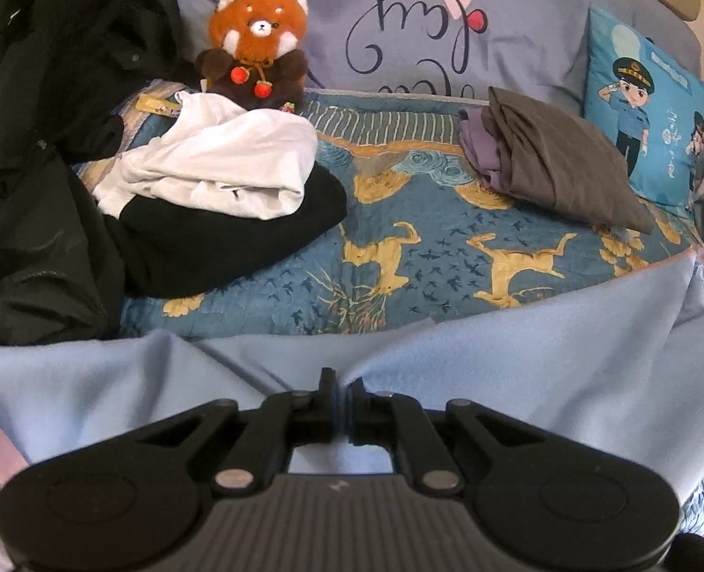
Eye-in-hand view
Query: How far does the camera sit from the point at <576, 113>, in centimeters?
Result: 58.0 centimeters
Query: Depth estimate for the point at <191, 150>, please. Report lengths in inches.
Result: 13.5 inches
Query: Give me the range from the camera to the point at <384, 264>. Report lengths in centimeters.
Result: 39.4 centimeters
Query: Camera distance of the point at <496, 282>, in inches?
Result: 14.1 inches
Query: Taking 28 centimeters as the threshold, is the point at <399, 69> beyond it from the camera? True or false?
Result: True
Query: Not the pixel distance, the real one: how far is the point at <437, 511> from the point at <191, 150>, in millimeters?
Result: 399 millimeters
